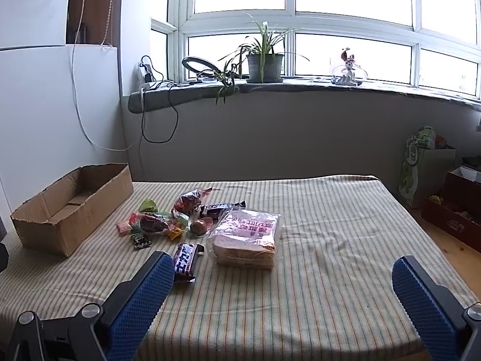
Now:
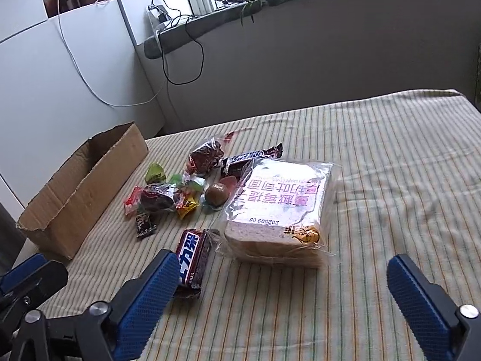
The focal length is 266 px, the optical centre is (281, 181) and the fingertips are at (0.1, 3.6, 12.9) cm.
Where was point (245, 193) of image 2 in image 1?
[226, 223]
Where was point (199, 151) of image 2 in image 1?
[187, 196]
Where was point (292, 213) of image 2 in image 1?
[257, 235]
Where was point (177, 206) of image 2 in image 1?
[169, 230]
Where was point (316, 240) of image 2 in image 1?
[272, 249]
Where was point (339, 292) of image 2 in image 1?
[284, 282]
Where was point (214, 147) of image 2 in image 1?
[196, 196]
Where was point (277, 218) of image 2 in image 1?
[248, 237]
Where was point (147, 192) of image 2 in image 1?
[148, 217]
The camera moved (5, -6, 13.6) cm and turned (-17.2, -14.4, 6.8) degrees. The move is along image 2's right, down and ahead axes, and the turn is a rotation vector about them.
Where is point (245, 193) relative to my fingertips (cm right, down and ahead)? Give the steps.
Same point in image 1: (226, 223)
Lens distortion: small
Corrected for the turn = (226, 223) rotated by (17.2, 14.4, -6.8) degrees = (295, 144)
Parallax in x = 295 - 245 = 50 px
Pixels from centre = 295 - 281 = 14 px
Depth = (focal length × move right - pixels from centre × move ahead) / parallax = (266 × 5 - 14 × 13.6) / 50 = (1330 - 190.4) / 50 = 1139.6 / 50 = 22.8 cm
Right of the camera = (x - centre x) × depth / focal length = (245 - 281) × 22.8 / 266 = -3.1 cm
Down from the camera = (y - centre y) × depth / focal length = (193 - 181) × 22.8 / 266 = 1.0 cm
Offset = (right, down, depth) - fingertips = (-3.1, 1.0, 22.8) - (0.1, 3.6, 12.9) = (-3.2, -2.6, 9.9) cm
Between the fingers? no
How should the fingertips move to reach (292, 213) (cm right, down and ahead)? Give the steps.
Same point in image 1: (257, 235)
Lens distortion: small
Corrected for the turn = (257, 235) rotated by (17.2, 14.4, -6.8) degrees = (326, 153)
Parallax in y = 153 - 213 = -60 px
Pixels from centre = 153 - 181 = -28 px
Depth = (focal length × move down - pixels from centre × move ahead) / parallax = (266 × (-6) - (-28) × 13.6) / (-60) = (-1596 - (-380.8)) / (-60) = -1215.2 / (-60) = 20.3 cm
Right of the camera = (x - centre x) × depth / focal length = (292 - 281) × 20.3 / 266 = 0.8 cm
Down from the camera = (y - centre y) × depth / focal length = (213 - 181) × 20.3 / 266 = 2.4 cm
Offset = (right, down, depth) - fingertips = (0.8, 2.4, 20.3) - (0.1, 3.6, 12.9) = (0.7, -1.2, 7.4) cm
Between the fingers? no
